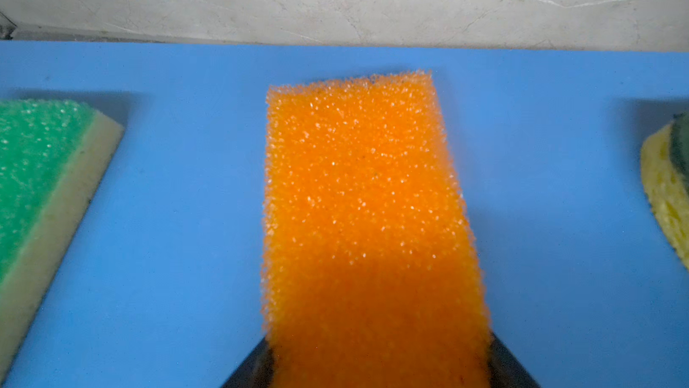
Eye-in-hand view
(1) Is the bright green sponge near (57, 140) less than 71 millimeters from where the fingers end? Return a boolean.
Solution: false
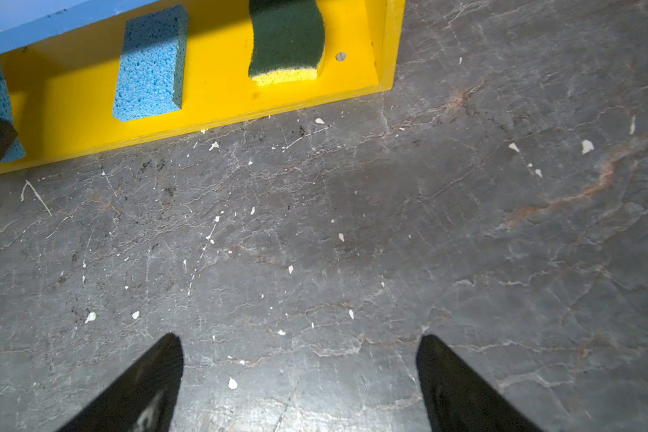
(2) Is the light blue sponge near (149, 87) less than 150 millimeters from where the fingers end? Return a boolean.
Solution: false
